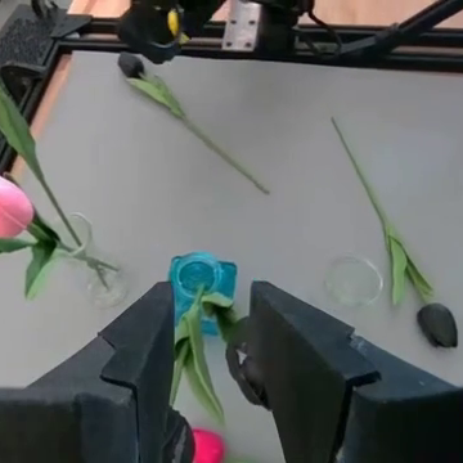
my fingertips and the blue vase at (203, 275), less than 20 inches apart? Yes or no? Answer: Yes
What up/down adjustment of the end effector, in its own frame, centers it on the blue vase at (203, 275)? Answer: Down 4.3 inches
